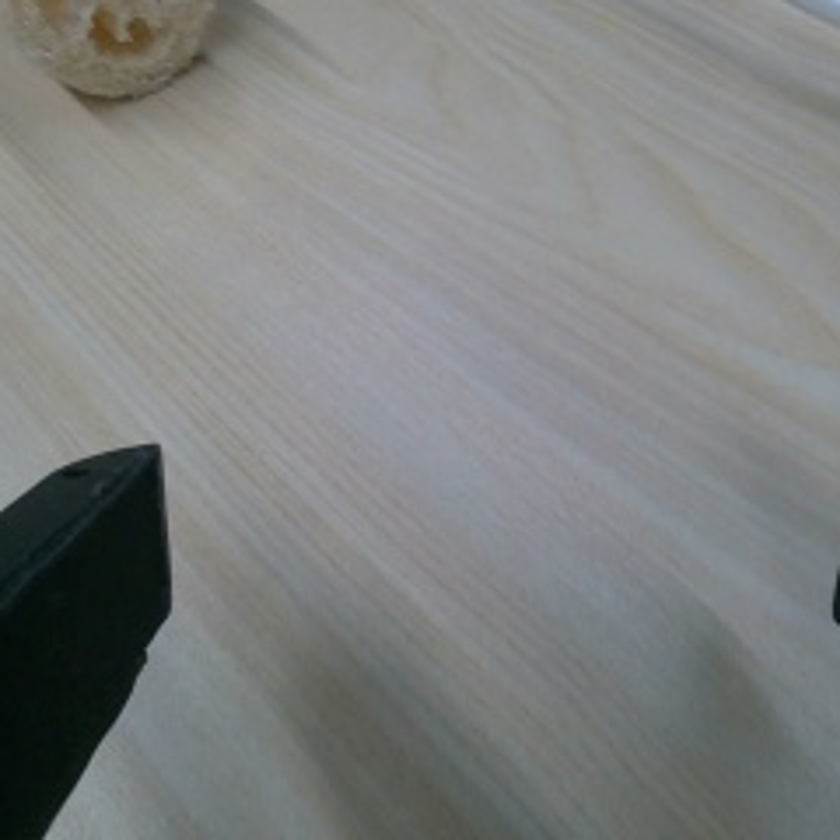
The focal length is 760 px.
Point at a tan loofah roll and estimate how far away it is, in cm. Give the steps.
Position in the image: (113, 43)
Opposite edges: (22, 49), (197, 49)
Span in the image = 197 − 22 = 175 px
True span ≈ 3.9 cm
Depth = focal length × true span / span in the image = 760 × 3.9 / 175 = 16.9 cm
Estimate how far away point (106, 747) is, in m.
0.116
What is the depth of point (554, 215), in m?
0.161
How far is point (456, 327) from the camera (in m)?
0.149
